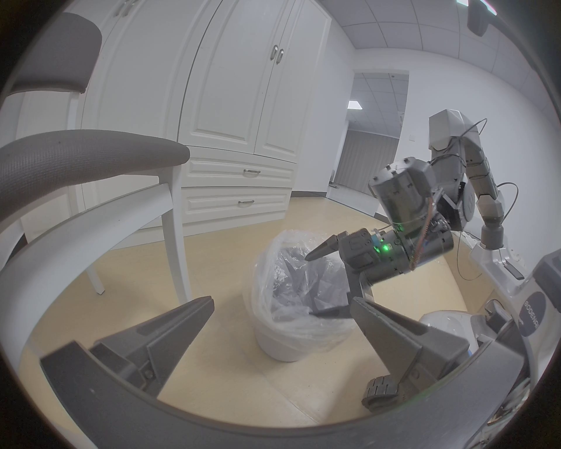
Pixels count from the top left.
1. Of the spot at pixel (x=179, y=229) and the spot at pixel (x=250, y=107), which is a longer way from the camera?
the spot at pixel (x=250, y=107)
2. From the spot at pixel (x=214, y=152), how far is the spot at pixel (x=250, y=107) (m)?
0.297m
3. How far is the spot at pixel (x=223, y=360) to the spot at pixel (x=214, y=222) (m)?
0.672m
4. Based on this photo, what's the distance between the spot at pixel (x=371, y=223) and the spot at pixel (x=179, y=229) (m)?
2.023m
5. For the spot at pixel (x=214, y=222) and the spot at pixel (x=371, y=223), whose distance to the camera is larger?
the spot at pixel (x=371, y=223)
6. nearer the camera? the spot at pixel (x=214, y=152) or the spot at pixel (x=345, y=350)
the spot at pixel (x=345, y=350)
7. How much distance separates the camera from the spot at pixel (x=223, y=360) (m)?
0.278m
